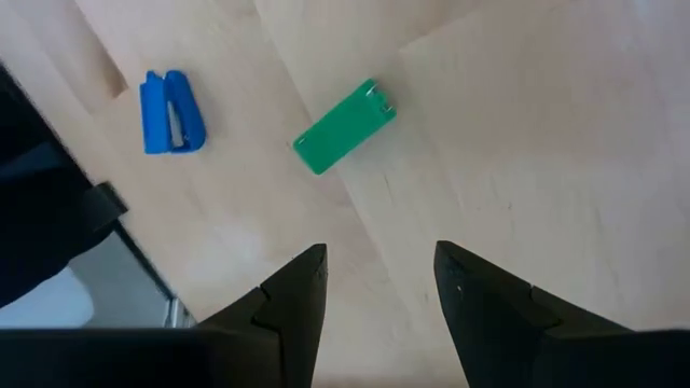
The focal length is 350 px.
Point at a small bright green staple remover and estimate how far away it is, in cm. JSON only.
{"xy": [362, 112], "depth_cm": 13.1}
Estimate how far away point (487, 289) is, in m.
0.074
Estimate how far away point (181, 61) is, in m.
0.171
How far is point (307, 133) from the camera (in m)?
0.132
